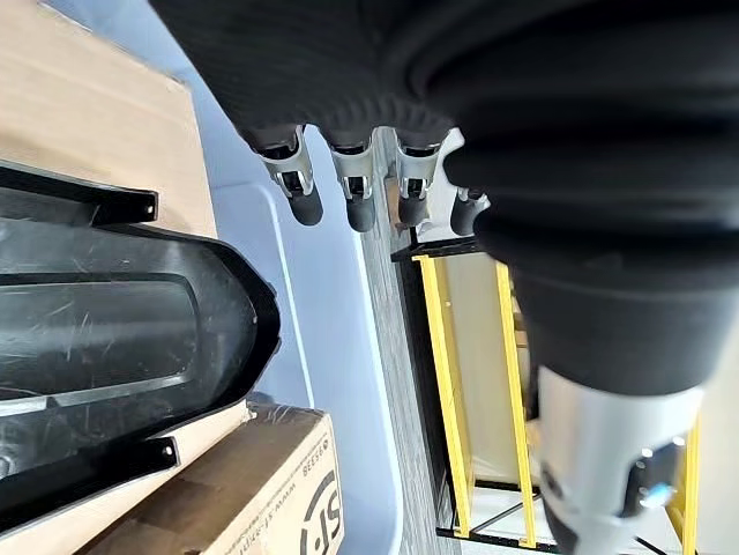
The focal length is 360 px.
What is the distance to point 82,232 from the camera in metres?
0.156

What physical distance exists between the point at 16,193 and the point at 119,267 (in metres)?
0.047

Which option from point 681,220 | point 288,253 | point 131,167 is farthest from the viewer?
point 288,253

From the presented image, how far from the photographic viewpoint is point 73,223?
0.153m

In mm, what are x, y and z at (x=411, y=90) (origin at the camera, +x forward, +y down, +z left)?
(64, -37, -6)

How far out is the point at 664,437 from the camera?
61 millimetres

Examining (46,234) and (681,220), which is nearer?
(681,220)

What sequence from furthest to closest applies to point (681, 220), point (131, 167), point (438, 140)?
1. point (131, 167)
2. point (438, 140)
3. point (681, 220)

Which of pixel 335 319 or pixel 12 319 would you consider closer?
pixel 12 319

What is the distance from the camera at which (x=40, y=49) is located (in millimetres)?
145

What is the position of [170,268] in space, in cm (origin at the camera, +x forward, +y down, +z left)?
(19.8, -1.6, 11.3)

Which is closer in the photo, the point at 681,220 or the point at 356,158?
the point at 681,220

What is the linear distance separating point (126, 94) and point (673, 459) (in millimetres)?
251

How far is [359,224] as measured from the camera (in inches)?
7.03

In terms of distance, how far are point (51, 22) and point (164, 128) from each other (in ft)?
0.202

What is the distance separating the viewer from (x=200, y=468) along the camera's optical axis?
22.2 centimetres

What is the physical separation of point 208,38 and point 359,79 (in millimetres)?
28

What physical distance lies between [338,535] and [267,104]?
32.4 centimetres

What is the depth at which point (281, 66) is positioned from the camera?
0.225 feet

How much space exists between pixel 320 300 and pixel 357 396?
0.098 m

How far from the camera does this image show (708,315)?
0.050 meters

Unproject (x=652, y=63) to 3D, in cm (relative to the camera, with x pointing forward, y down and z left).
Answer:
(4.0, -2.6, -3.1)

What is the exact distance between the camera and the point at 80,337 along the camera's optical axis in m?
0.154
